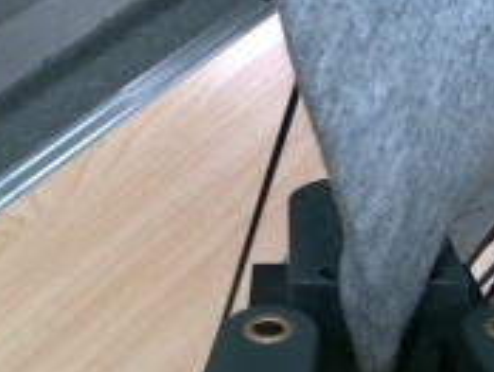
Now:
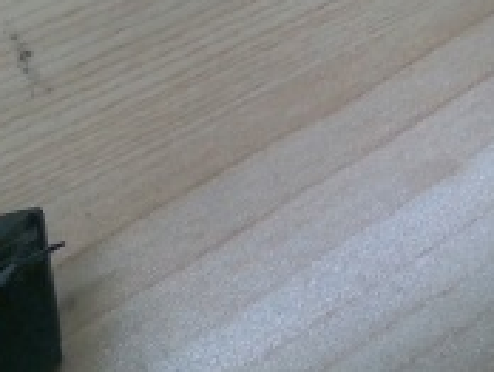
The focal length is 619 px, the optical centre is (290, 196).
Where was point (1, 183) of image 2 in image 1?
out of view
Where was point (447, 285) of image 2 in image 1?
out of view
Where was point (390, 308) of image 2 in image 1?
out of view
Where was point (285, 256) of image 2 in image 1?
out of view
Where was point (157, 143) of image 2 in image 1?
out of view
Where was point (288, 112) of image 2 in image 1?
out of view
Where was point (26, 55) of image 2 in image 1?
out of view
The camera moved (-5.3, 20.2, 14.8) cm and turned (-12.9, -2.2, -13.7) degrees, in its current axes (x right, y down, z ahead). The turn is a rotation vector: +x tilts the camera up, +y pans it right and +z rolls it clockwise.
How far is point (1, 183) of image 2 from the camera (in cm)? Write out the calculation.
Match in image 1: out of view, so can't triangulate
Estimated depth ≈ 10.8 cm
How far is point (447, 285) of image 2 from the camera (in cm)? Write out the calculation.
Match in image 1: out of view, so can't triangulate
Estimated depth ≈ 10.0 cm
